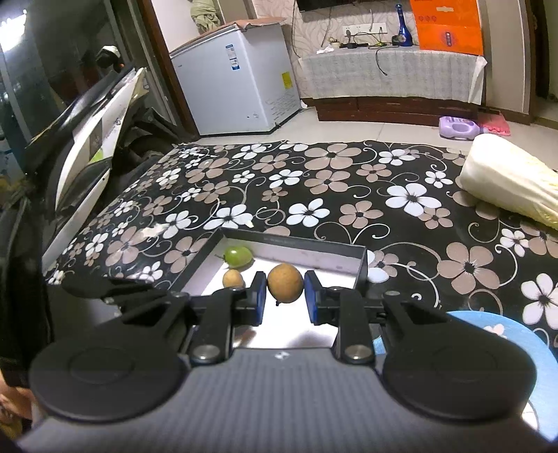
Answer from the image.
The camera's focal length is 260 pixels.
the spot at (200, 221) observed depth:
16 in
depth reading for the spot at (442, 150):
15 in
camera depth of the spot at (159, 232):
16 in
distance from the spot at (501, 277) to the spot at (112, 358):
12 in
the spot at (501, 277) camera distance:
7 in
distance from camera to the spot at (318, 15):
62 in
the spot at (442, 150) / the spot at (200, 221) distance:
17 in
